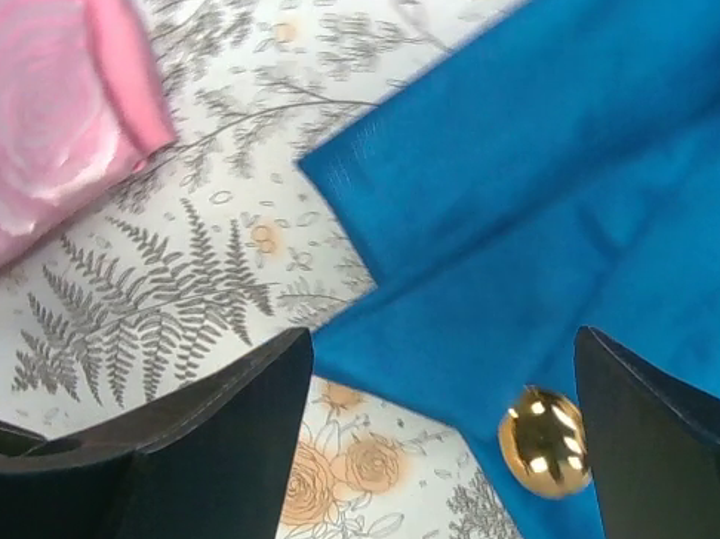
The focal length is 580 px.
* **the blue cloth at column 668, row 162 forward distance from tips along the approach axis (centimeters):** 10.8
* **the napkin at column 68, row 110 forward separation from the gripper tips along the approach axis (centimeters):** 13.9
* **end effector lateral offset to the napkin at column 68, row 110 (centimeters):** 17.0 left
* **sideways move to the blue cloth at column 668, row 162 (centimeters):** 9.4 right
